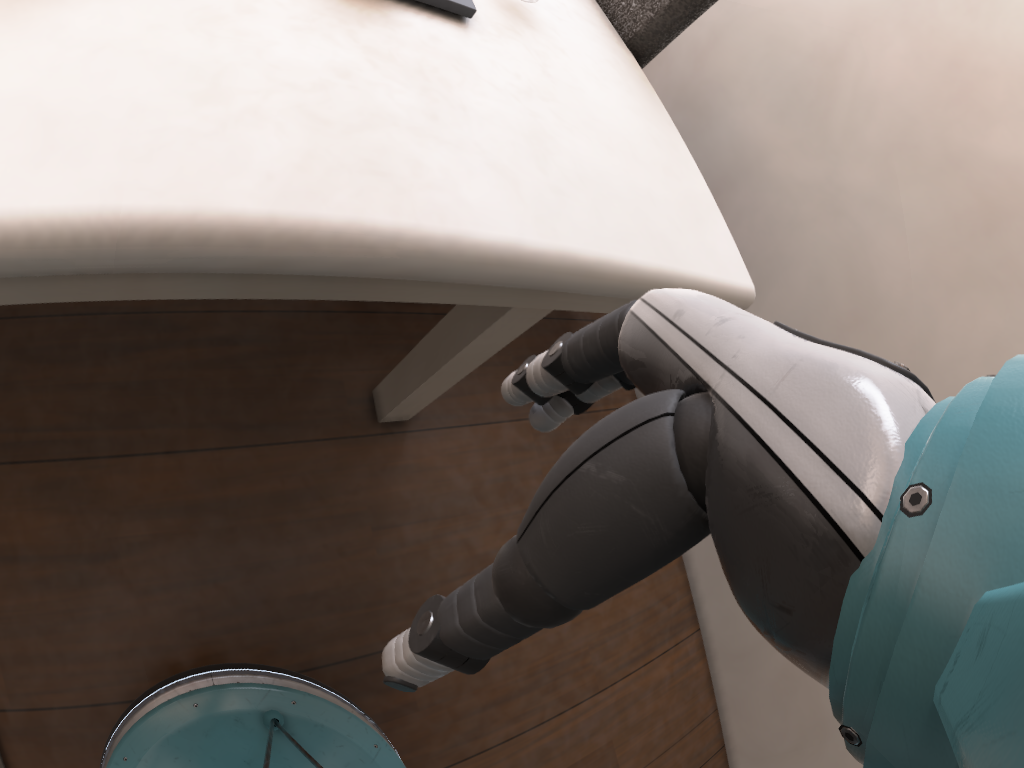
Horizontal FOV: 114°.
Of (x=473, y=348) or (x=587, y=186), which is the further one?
(x=473, y=348)

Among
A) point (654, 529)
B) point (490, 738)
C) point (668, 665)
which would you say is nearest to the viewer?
point (654, 529)

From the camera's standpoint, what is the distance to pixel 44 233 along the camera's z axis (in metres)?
0.162

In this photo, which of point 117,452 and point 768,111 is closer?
point 117,452

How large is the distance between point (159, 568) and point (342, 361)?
1.808ft

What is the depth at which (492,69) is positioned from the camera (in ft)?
1.305

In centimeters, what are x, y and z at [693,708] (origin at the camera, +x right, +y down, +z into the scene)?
(52.0, 92.9, 120.9)

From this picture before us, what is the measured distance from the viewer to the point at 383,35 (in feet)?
1.100

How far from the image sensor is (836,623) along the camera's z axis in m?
0.049

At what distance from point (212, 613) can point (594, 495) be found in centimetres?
89.7

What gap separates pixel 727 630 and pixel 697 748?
1.233 feet

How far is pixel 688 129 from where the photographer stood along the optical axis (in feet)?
4.234

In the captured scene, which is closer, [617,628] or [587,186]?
[587,186]

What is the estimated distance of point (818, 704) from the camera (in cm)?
100.4

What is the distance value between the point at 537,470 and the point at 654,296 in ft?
3.648

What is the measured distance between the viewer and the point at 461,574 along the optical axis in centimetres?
100.7

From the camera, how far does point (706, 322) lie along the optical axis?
0.319 ft

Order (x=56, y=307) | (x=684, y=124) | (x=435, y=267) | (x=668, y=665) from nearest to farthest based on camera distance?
1. (x=435, y=267)
2. (x=56, y=307)
3. (x=668, y=665)
4. (x=684, y=124)

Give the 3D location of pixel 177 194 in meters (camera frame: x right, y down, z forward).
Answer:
(-0.165, -0.093, 0.205)

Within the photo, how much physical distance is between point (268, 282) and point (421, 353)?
0.572 meters

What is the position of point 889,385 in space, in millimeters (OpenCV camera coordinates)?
(53, 0, 58)

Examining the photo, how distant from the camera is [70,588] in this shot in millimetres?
580

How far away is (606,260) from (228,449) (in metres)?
0.773
